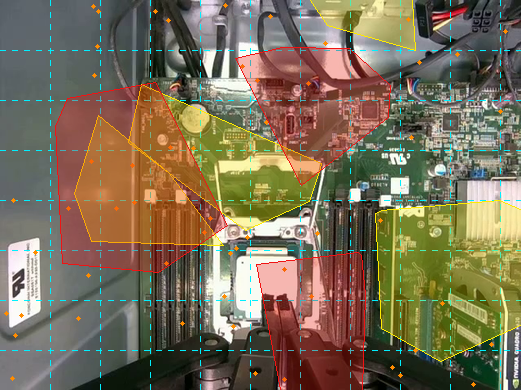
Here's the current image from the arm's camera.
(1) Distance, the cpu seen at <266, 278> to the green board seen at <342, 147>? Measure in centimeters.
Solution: About 10.8 cm
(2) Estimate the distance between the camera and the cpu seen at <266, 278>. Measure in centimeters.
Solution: About 22.5 cm
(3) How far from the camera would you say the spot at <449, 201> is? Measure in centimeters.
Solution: About 23.2 cm
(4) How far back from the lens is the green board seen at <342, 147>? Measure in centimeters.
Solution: About 23.1 cm
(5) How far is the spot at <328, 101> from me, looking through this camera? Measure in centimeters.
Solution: About 23.1 cm
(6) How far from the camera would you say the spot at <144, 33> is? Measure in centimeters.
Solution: About 23.7 cm
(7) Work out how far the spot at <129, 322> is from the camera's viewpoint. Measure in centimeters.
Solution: About 22.9 cm
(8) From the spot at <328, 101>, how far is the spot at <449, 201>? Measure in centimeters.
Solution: About 11.3 cm
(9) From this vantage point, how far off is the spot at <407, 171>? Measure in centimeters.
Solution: About 23.2 cm
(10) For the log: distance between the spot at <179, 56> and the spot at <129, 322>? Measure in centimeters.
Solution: About 20.0 cm
